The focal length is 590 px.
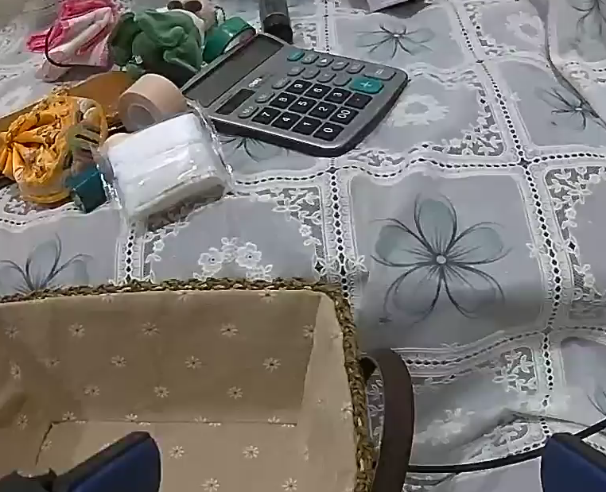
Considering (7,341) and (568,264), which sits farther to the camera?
(7,341)

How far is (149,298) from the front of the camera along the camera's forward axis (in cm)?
32.8

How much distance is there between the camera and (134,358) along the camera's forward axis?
345 millimetres

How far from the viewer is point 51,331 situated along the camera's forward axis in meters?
0.34

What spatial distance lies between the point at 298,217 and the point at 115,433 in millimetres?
183

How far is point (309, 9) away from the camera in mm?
567

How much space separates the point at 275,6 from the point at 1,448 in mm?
437

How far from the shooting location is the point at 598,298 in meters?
0.30

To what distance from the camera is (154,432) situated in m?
0.36

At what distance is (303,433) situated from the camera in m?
0.34

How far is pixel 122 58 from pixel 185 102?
11.3cm

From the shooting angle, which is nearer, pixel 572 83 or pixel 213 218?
pixel 213 218

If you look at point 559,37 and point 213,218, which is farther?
point 559,37

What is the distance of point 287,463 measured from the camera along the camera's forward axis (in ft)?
1.10

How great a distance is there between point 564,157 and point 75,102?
329mm

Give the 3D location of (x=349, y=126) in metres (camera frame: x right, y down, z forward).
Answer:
(0.031, -0.081, 0.395)

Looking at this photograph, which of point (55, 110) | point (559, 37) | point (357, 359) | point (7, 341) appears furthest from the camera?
point (559, 37)

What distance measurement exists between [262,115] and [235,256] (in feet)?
0.41

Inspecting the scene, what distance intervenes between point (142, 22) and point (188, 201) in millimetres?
198

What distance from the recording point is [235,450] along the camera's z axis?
346 mm

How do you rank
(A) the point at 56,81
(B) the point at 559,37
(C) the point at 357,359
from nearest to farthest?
(C) the point at 357,359 → (B) the point at 559,37 → (A) the point at 56,81

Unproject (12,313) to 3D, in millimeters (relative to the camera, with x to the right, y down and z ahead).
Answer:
(-180, 38, 333)

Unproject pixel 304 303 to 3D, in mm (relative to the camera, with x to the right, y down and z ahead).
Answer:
(1, 31, 323)
